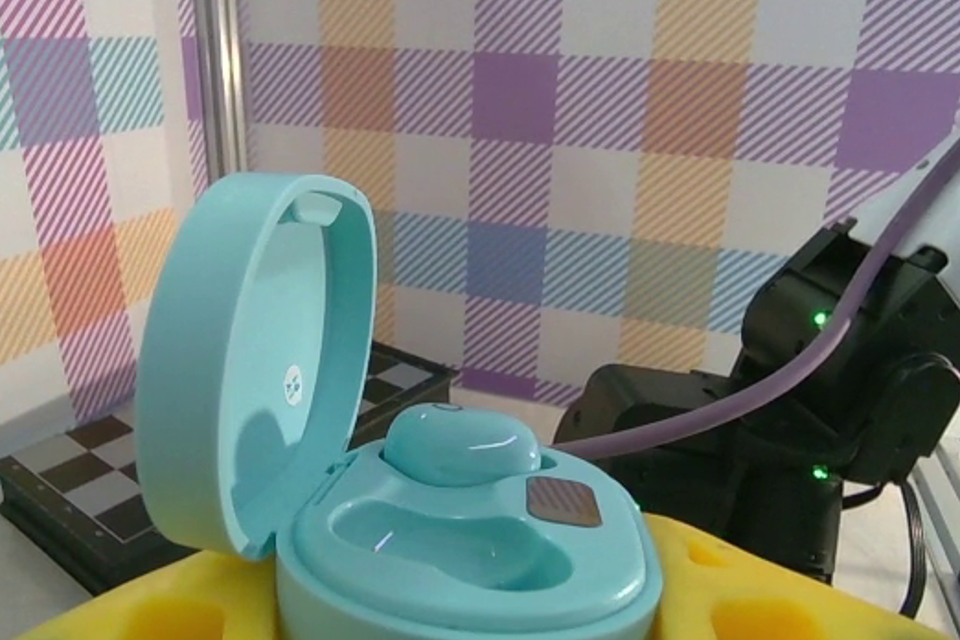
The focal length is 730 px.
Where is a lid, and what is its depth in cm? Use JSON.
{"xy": [263, 300], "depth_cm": 8.1}
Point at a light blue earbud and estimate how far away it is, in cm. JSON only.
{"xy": [444, 444], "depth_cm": 8.6}
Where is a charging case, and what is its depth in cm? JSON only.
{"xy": [471, 607], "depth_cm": 5.8}
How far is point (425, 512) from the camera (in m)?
0.076
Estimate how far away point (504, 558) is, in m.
0.073
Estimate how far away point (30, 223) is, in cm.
62.5
